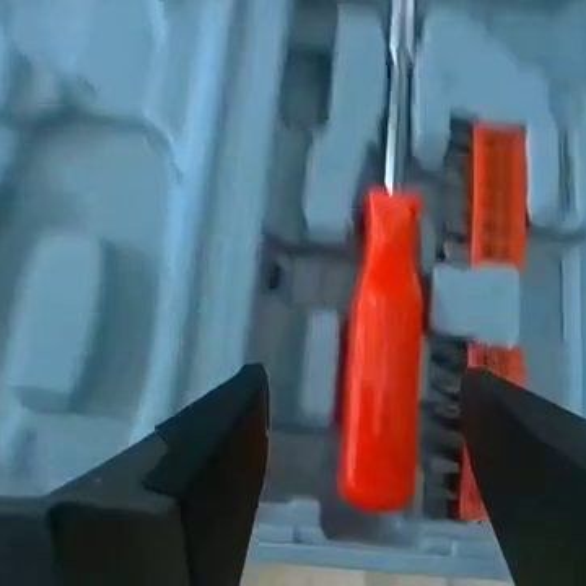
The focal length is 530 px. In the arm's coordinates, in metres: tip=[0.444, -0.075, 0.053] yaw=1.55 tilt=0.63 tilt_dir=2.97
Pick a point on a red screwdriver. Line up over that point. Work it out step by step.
Red screwdriver: at (380, 370)
Spot straight below the gripper: (337, 404)
Gap right in the image ≈ 0.011 m
Gap up in the image ≈ 0.009 m
Image right, in the arm's axes = (cos(yaw), sin(yaw)) = (cos(1.55), sin(1.55)) = (0.021, 1.000)
Image up, in the arm's axes = (-sin(yaw), cos(yaw)) = (-1.000, 0.021)
Move = gap right · image right + gap up · image up = 0.011 · (0.021, 1.000) + 0.009 · (-1.000, 0.021) = (-0.009, 0.011) m
Target = tip + move = (0.444, -0.075) + (-0.009, 0.011) = (0.435, -0.064) m
Distance to move = √((-0.009)² + 0.011²) = 0.014 m
Lined up before moving (within 0.02 m)? 0.014 < 0.02, so yes
